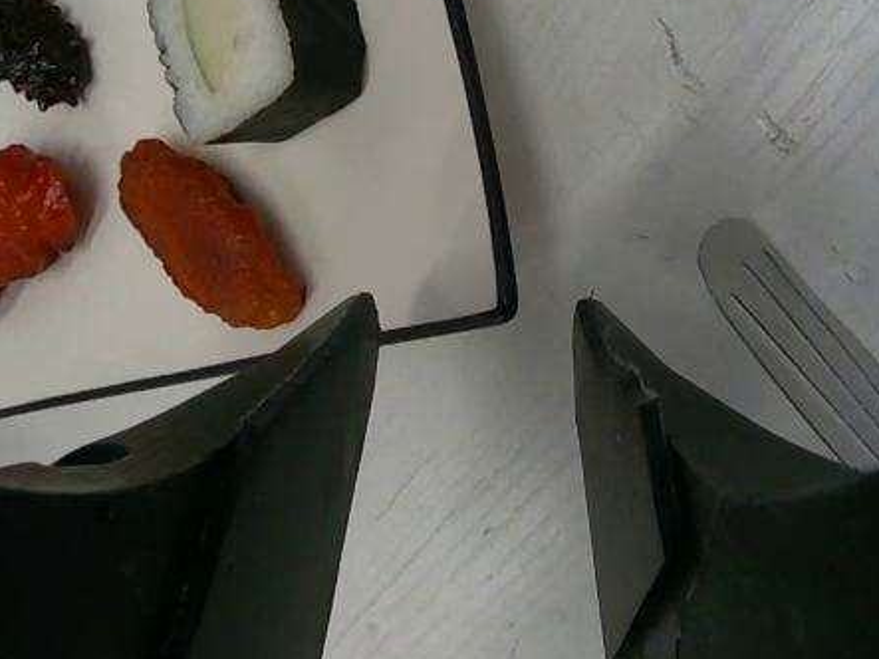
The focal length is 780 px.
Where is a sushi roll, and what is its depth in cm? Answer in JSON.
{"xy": [252, 12], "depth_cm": 15.8}
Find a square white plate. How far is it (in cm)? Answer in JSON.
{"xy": [379, 197], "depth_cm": 18.3}
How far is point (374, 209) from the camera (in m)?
0.18
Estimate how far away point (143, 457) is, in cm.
7.5
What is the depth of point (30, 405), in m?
0.27
